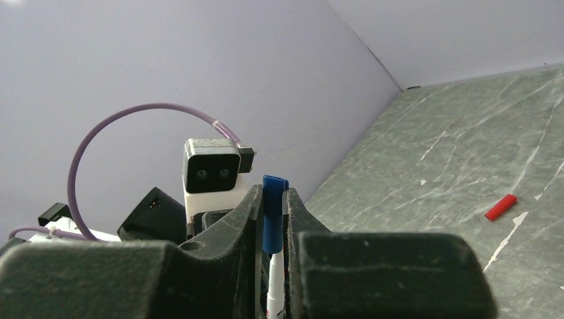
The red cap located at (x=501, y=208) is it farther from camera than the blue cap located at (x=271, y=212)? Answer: Yes
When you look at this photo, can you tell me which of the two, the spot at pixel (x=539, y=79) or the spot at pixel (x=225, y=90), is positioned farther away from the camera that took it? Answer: The spot at pixel (x=225, y=90)
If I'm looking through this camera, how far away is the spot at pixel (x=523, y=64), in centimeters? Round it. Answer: About 54 cm
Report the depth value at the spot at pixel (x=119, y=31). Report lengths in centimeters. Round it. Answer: About 66 cm
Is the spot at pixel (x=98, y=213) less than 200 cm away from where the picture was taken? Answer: Yes
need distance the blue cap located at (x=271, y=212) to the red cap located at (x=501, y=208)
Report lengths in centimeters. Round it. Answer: About 37 cm
